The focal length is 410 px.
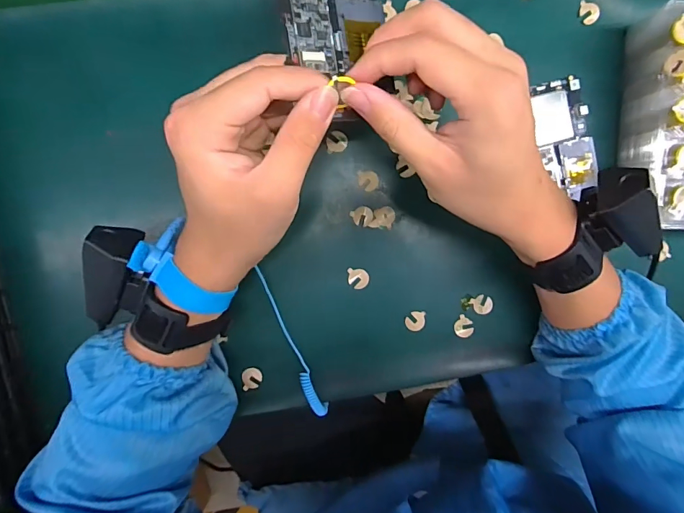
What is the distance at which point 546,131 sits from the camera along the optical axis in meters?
0.346

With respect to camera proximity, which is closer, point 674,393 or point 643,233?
point 643,233

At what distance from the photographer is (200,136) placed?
0.221 meters

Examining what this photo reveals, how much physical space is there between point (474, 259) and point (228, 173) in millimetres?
229

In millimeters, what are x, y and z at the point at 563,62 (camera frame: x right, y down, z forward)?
(195, -171, 345)

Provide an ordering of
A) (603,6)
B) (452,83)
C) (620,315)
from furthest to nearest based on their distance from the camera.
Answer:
1. (603,6)
2. (620,315)
3. (452,83)

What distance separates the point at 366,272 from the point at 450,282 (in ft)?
0.253

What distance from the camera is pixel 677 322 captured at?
310 millimetres

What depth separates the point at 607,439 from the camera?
0.997 ft

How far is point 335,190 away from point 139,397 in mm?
208

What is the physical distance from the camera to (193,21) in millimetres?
337

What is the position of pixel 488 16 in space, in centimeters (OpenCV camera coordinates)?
(12.6, -20.6, 34.4)

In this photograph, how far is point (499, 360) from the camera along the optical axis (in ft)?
1.229

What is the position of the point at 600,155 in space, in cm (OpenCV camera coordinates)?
(22.9, -9.0, 34.5)

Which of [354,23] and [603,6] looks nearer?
[354,23]

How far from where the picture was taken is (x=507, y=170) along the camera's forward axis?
0.725ft

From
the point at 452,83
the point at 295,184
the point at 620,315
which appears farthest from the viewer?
the point at 620,315

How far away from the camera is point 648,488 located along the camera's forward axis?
0.861ft

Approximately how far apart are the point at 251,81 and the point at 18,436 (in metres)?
0.350

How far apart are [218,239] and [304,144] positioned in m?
0.076

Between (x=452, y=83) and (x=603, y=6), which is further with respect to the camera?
(x=603, y=6)

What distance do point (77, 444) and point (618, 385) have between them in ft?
1.294

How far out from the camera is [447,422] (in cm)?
51.6
